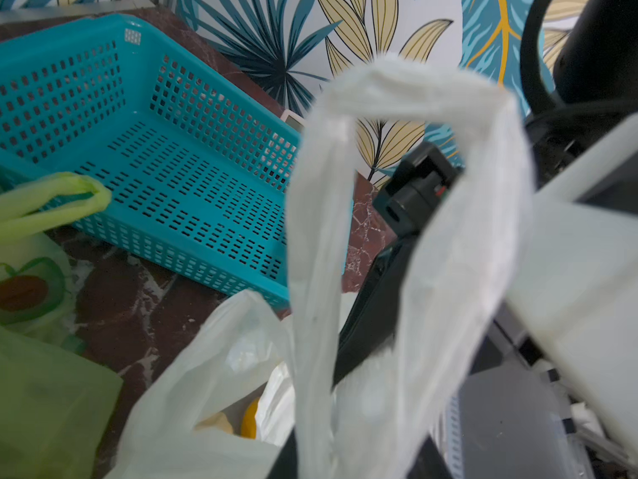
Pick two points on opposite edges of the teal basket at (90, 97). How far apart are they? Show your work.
True span: about 24.8 cm
Opposite edges: (91, 235), (194, 56)
Span in pixels = sqrt((194 - 91)^2 + (235 - 56)^2) = 207 px
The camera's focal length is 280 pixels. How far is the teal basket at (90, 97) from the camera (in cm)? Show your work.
Distance from the camera = focal length * true span / span in pixels = 280 * 24.8 / 207 = 33.5 cm
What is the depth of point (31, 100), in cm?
26.6
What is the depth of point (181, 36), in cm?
55.2
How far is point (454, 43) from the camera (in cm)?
55.5
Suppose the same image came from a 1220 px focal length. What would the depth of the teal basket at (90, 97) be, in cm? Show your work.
Distance from the camera = focal length * true span / span in pixels = 1220 * 24.8 / 207 = 146.2 cm
